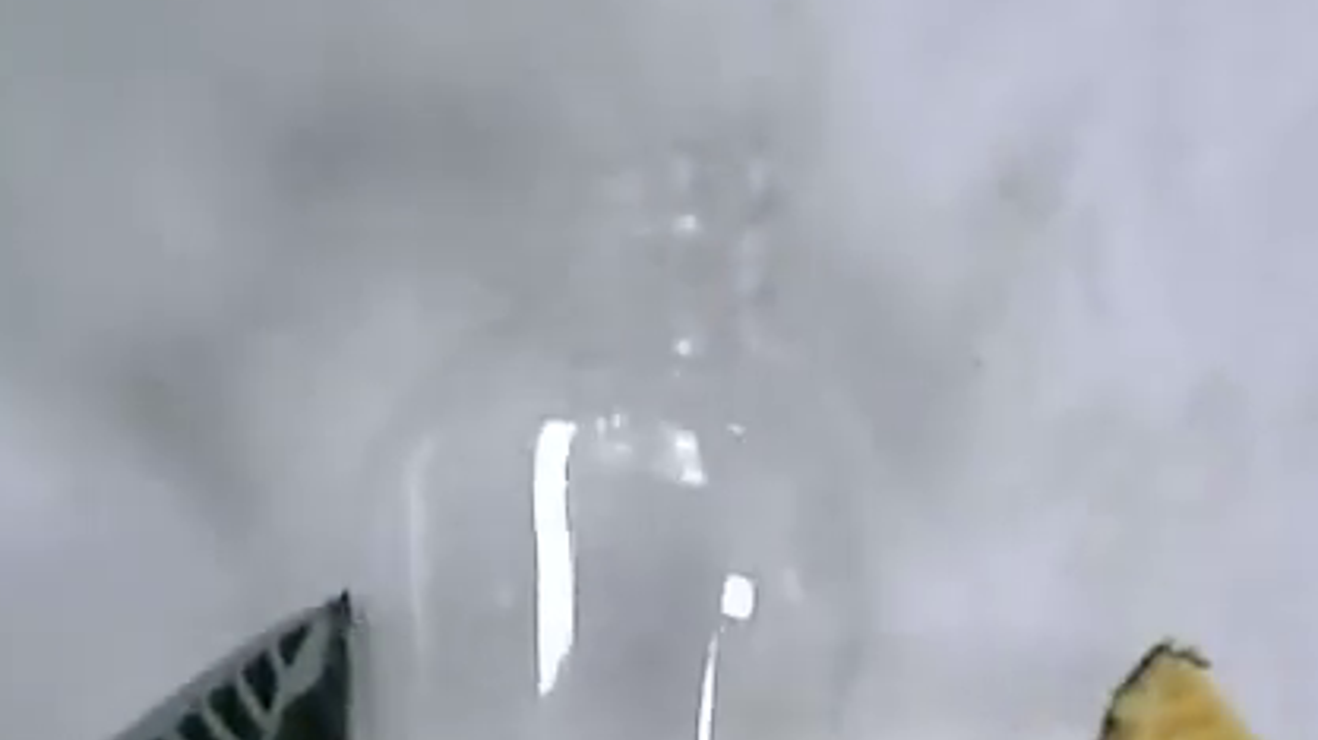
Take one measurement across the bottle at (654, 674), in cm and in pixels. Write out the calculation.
Real span: about 4.9 cm
Endpoints: (374, 662), (845, 683)
Apparent span = sqrt((845 - 374)^2 + (683 - 662)^2) = 471 px
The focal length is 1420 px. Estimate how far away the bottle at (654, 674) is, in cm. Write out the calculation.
Depth = focal length * real span / apparent span = 1420 * 4.9 / 471 = 14.8 cm
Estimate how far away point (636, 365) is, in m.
0.133
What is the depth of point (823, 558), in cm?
14.2
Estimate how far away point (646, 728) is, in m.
0.145
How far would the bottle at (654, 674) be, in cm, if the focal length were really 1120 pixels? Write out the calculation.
Depth = focal length * real span / apparent span = 1120 * 4.9 / 471 = 11.7 cm
